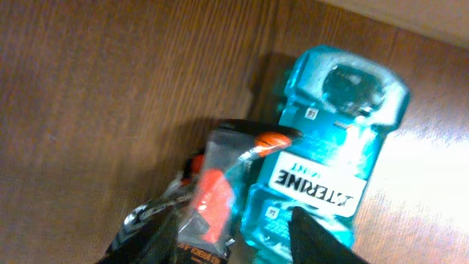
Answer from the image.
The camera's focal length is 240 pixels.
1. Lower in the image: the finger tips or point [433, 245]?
point [433, 245]
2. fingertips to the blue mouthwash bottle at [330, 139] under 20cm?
yes
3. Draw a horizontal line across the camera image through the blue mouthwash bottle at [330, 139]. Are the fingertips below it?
yes
